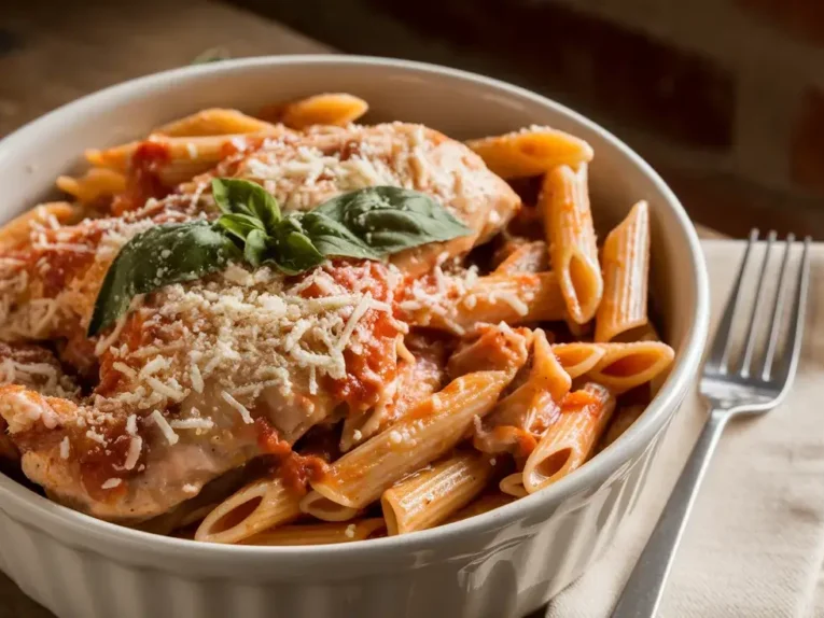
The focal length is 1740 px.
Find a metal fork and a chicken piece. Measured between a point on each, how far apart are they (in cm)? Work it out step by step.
Metal fork: pixel (722, 409), depth ≈ 49.0 cm
Chicken piece: pixel (381, 167), depth ≈ 46.3 cm
Difference in the image plane ≈ 11.4 cm
Depth difference = 49.0 − 46.3 = 2.7 cm
Distance = √(difference in the image plane² + depth difference²) = √(11.4² + 2.7²) = 11.7 cm
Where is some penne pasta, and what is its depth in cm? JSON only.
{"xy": [412, 439], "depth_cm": 42.2}
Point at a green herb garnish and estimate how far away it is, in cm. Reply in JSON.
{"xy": [270, 238], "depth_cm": 43.2}
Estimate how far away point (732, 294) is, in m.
0.524
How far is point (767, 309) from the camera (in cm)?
52.7
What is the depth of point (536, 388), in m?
0.439
